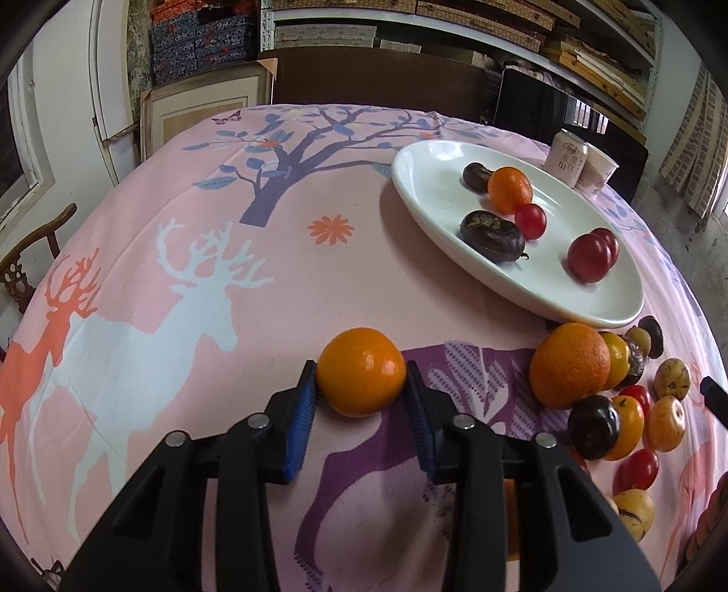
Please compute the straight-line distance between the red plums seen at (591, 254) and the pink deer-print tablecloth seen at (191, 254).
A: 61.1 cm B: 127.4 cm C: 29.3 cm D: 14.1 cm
C
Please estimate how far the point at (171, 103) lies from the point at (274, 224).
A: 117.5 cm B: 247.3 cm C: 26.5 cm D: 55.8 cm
A
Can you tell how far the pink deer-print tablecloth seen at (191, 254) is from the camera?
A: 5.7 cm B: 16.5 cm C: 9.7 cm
B
